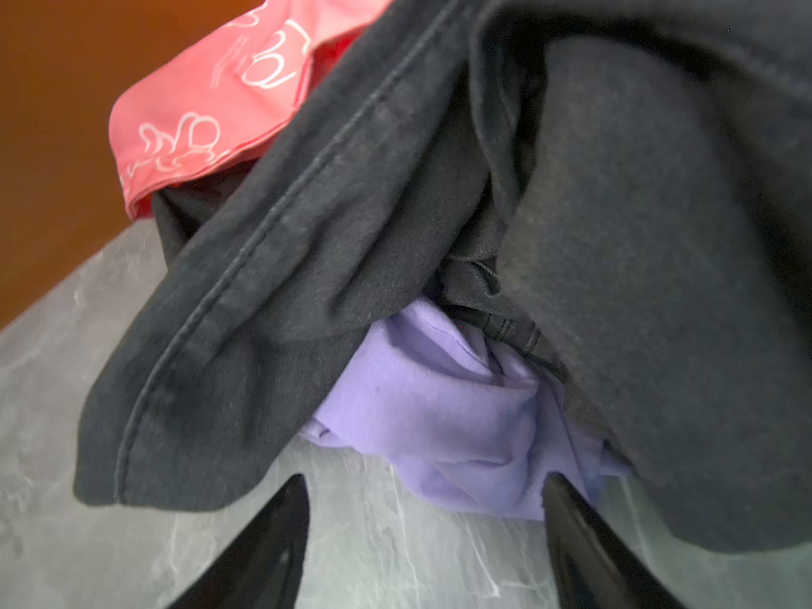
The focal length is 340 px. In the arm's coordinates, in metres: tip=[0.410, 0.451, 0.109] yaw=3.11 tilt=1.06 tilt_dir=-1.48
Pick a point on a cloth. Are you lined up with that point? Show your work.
Cloth: at (439, 400)
Going straight down, the gripper lands at: (460, 506)
Offset right in the image ≈ 0.000 m
Offset up in the image ≈ 0.032 m
Image right, in the arm's axes = (cos(yaw), sin(yaw)) = (cos(3.11), sin(3.11)) = (-1.000, 0.032)
Image up, in the arm's axes = (-sin(yaw), cos(yaw)) = (-0.032, -1.000)
Move = offset right × image right + offset up × image up = 0.000 × (-1.000, 0.032) + 0.032 × (-0.032, -1.000) = (-0.001, -0.032) m
Goal = tip + move = (0.410, 0.451) + (-0.001, -0.032) = (0.409, 0.419) m
Distance to move = √((-0.001)² + (-0.032)²) = 0.032 m
Lined up (within 0.02 m)? 0.032 ≥ 0.02, so no
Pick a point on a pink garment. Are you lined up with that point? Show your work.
Pink garment: at (198, 119)
Going straight down, the gripper lands at: (460, 506)
Offset right in the image ≈ -0.113 m
Offset up in the image ≈ 0.162 m
Image right, in the arm's axes = (cos(yaw), sin(yaw)) = (cos(3.11), sin(3.11)) = (-1.000, 0.032)
Image up, in the arm's axes = (-sin(yaw), cos(yaw)) = (-0.032, -1.000)
Move = offset right × image right + offset up × image up = -0.113 × (-1.000, 0.032) + 0.162 × (-0.032, -1.000) = (0.108, -0.166) m
Goal = tip + move = (0.410, 0.451) + (0.108, -0.166) = (0.518, 0.285) m
Distance to move = √(0.108² + (-0.166)²) = 0.198 m
Lined up (within 0.02 m)? 0.198 ≥ 0.02, so no
